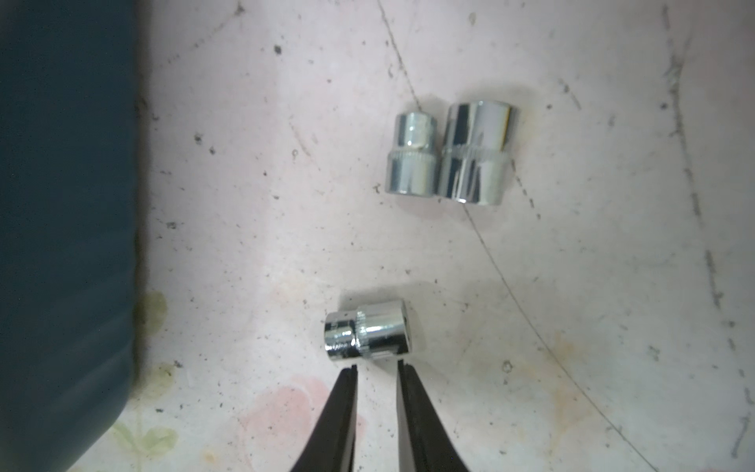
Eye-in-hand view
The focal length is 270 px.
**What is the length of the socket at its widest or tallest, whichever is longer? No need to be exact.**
approx. 32 mm

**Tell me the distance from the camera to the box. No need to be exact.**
approx. 73 mm

